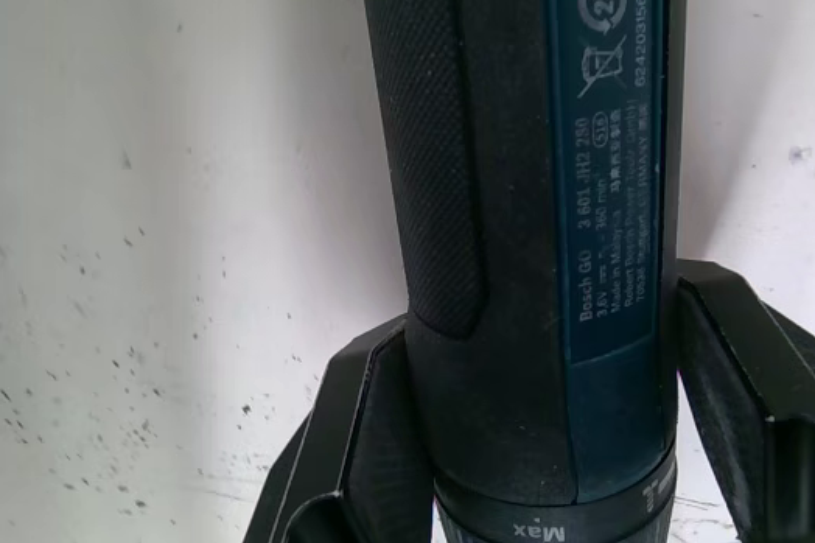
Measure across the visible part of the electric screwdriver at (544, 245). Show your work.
Actual size ≈ 3.3 cm
Endpoints: (402, 245), (674, 245)
Size in the image = 674 − 402 = 272 px
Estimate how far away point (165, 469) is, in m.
0.134
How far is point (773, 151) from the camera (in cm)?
9.6
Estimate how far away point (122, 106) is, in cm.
9.9
